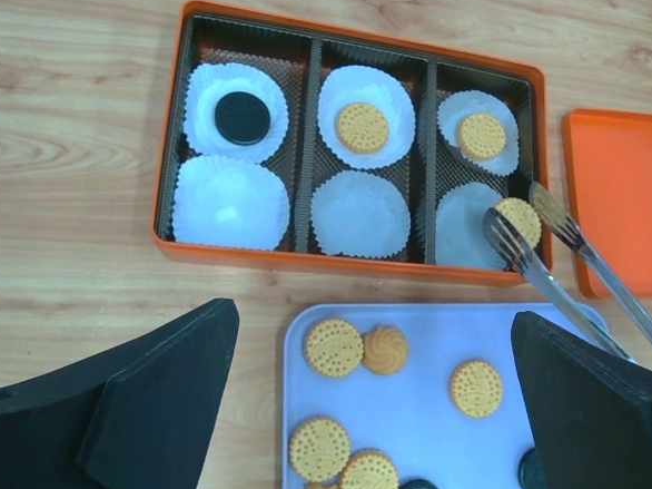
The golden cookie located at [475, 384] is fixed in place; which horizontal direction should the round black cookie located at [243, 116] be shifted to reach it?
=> right
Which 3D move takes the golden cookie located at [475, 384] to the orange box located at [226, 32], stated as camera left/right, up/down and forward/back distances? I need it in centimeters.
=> left 21.0 centimeters, up 29.6 centimeters, back 2.0 centimeters
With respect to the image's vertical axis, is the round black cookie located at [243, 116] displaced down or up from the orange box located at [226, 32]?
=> down
